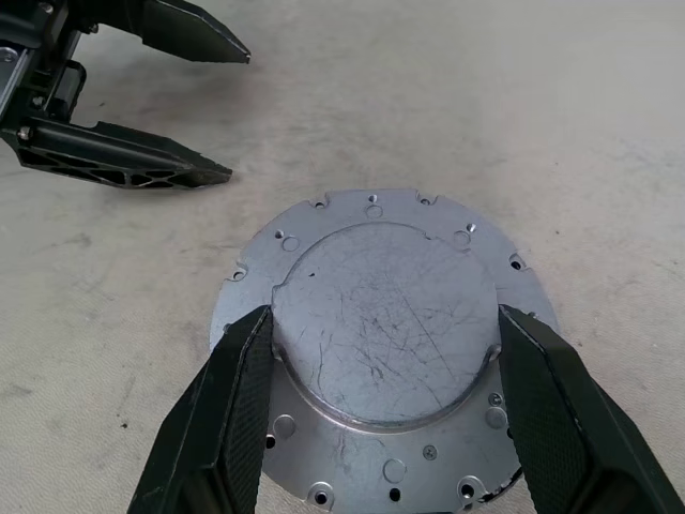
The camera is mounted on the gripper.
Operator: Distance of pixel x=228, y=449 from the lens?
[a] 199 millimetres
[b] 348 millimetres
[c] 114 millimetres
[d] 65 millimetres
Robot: d
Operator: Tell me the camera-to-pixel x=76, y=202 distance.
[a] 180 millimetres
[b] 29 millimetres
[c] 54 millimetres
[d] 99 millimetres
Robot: a
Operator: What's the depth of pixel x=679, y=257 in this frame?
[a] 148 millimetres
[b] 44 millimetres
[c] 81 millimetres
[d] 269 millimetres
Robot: a
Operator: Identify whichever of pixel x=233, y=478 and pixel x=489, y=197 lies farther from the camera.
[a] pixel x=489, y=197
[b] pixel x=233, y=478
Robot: a
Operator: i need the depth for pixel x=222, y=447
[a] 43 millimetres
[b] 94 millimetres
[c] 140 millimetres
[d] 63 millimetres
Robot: d
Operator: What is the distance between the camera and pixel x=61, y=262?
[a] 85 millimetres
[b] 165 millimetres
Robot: b
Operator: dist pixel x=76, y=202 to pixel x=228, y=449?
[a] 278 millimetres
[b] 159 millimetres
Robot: b
